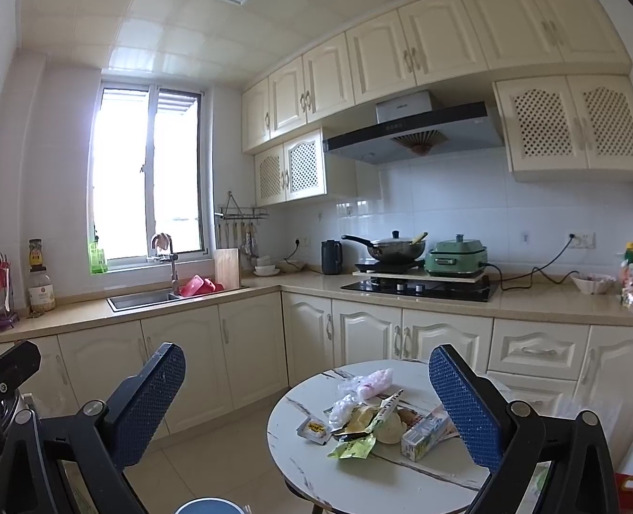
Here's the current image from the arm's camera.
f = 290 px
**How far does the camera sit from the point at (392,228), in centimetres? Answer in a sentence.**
The distance between the lens and the point at (392,228) is 192.1cm.

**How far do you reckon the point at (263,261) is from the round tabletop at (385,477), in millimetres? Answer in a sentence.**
The segment joining the point at (263,261) and the round tabletop at (385,477) has a length of 1995mm.

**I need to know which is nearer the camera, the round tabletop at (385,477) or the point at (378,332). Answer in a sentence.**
When the round tabletop at (385,477) and the point at (378,332) are compared by distance to the camera, the closer is the round tabletop at (385,477).

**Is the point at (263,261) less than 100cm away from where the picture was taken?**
no

